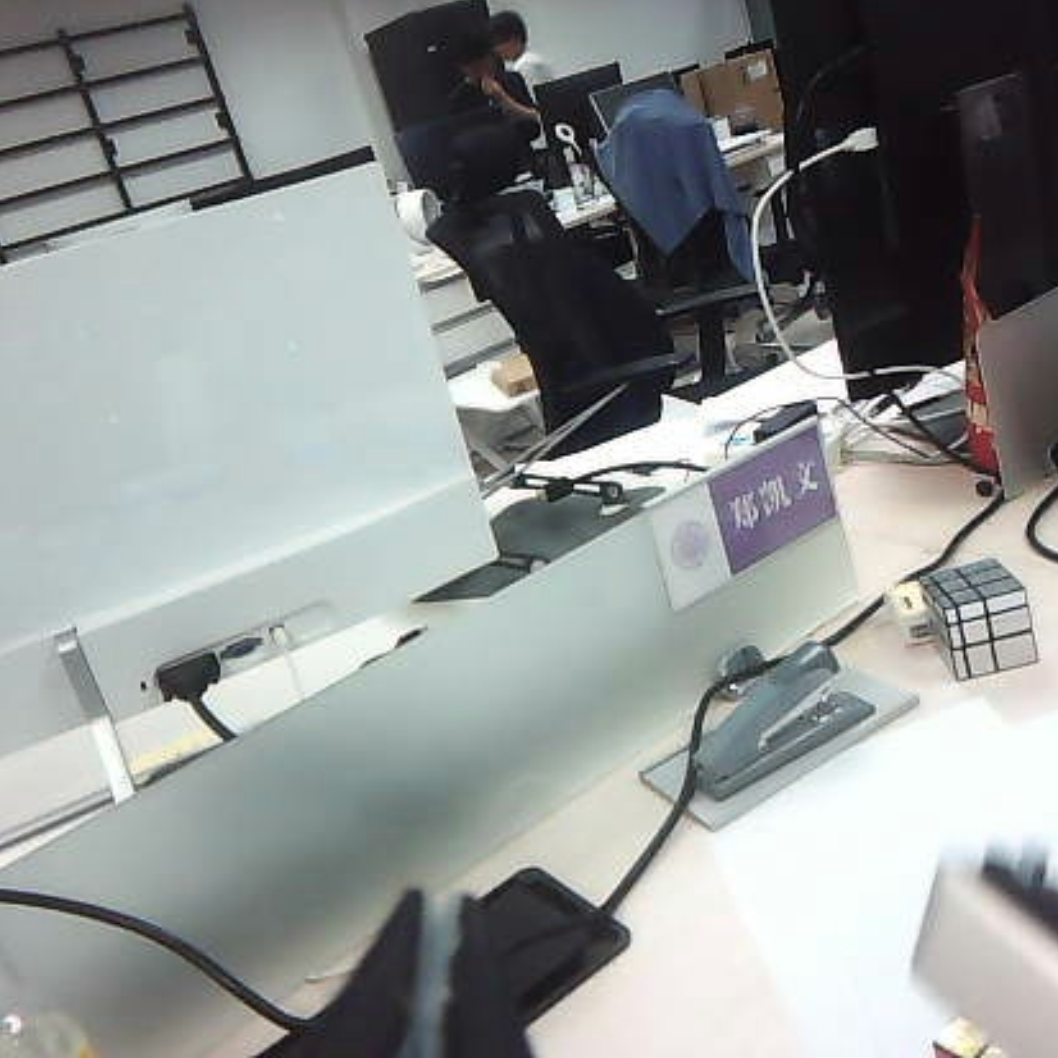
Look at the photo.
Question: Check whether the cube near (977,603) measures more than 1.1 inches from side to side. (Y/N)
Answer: Y.

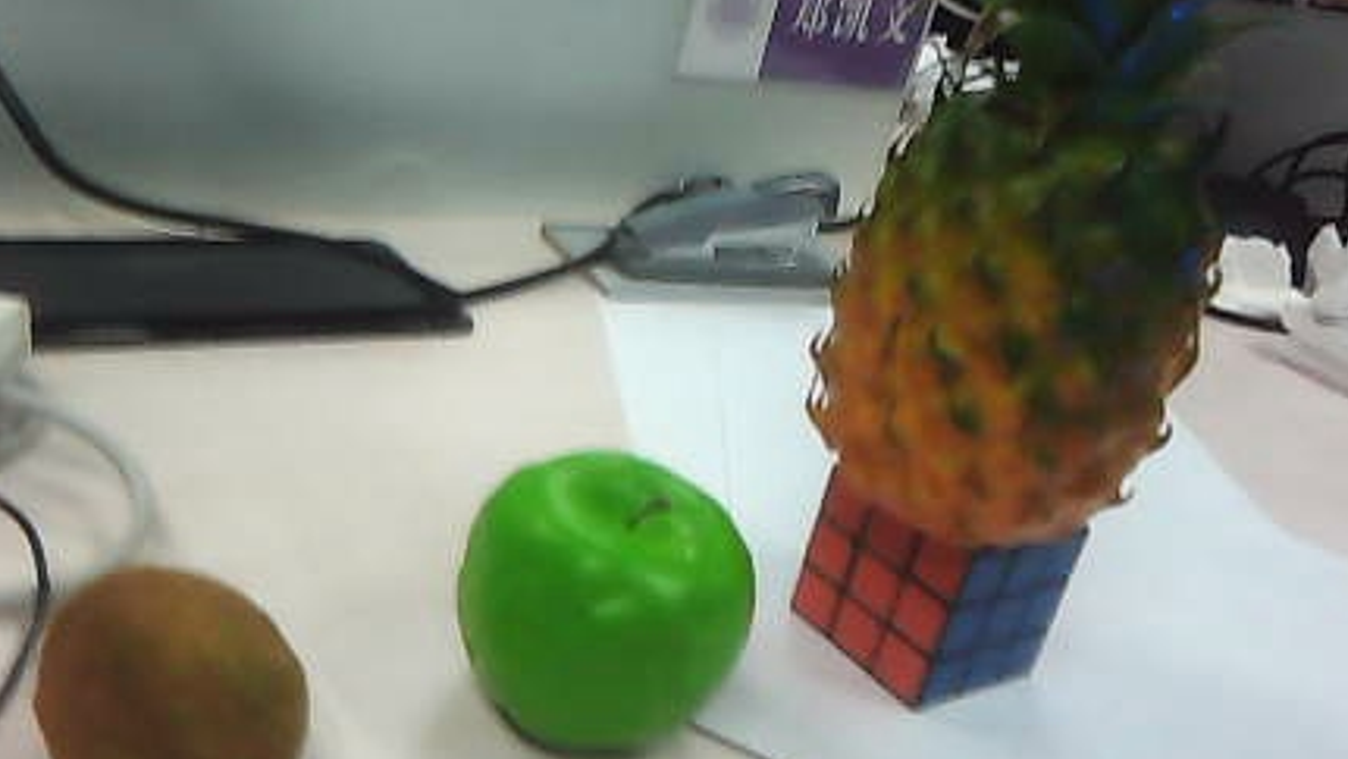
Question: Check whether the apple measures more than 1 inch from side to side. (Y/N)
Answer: Y.

